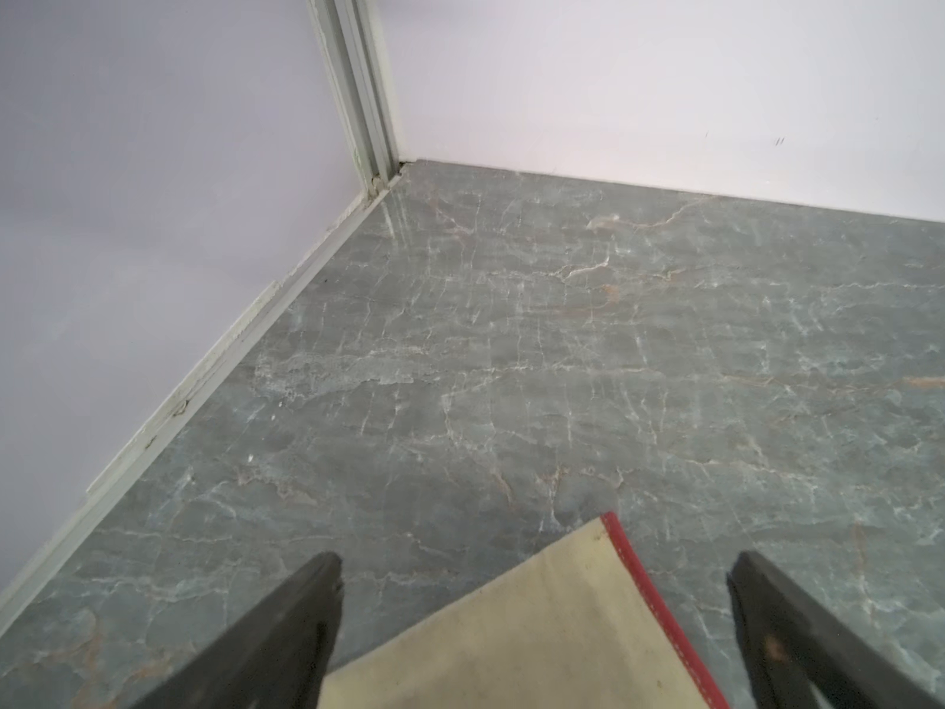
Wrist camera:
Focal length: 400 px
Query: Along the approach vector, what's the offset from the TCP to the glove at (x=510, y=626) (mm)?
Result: It's 29 mm.
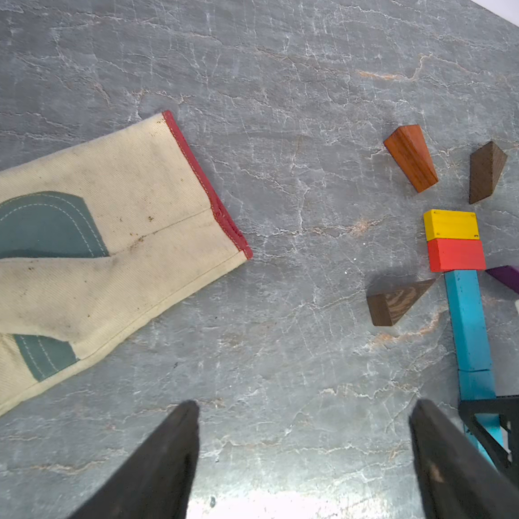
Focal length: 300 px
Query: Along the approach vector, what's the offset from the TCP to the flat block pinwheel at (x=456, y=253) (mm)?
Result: It's 207 mm.
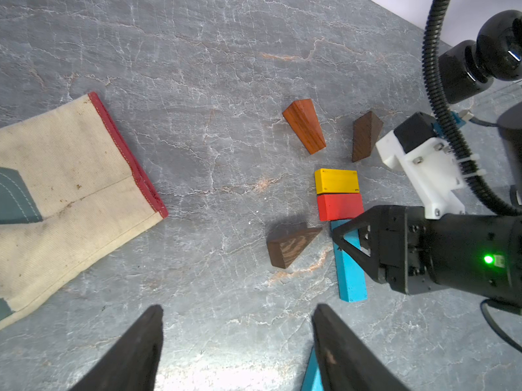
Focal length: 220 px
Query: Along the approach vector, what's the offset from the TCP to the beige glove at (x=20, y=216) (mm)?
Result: It's 88 mm.
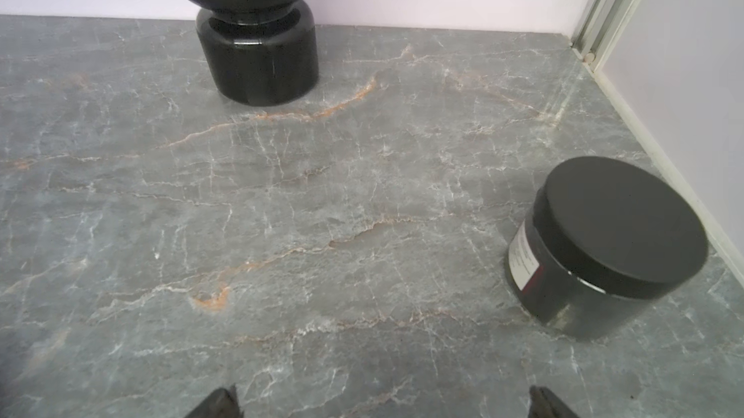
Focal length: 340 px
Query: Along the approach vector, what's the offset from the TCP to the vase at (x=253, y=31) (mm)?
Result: It's 213 mm.
